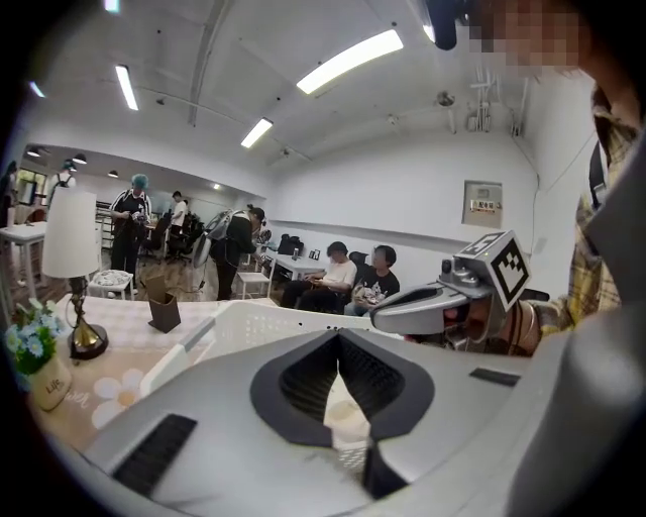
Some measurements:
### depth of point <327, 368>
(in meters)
~0.09 metres

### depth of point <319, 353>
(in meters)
~0.08 metres

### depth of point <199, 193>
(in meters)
~3.25 metres

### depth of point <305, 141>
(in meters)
~2.72 metres

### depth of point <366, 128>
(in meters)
~2.02 metres

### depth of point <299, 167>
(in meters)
~3.35 metres

